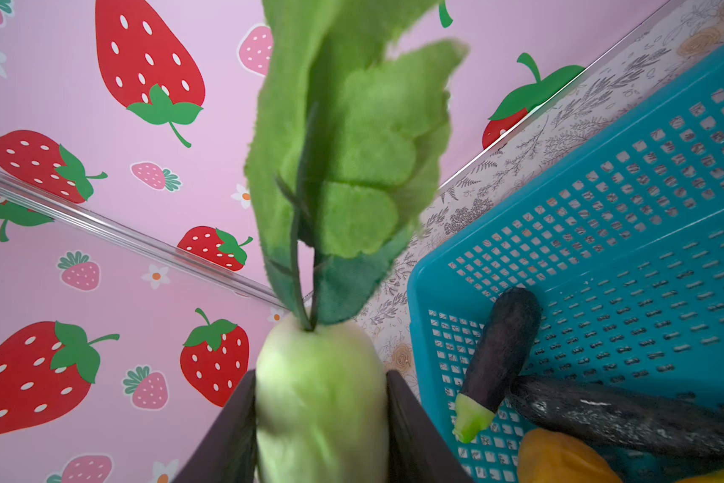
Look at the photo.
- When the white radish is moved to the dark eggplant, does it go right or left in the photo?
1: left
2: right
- 2: right
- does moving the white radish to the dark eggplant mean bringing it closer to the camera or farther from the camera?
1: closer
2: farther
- 2: farther
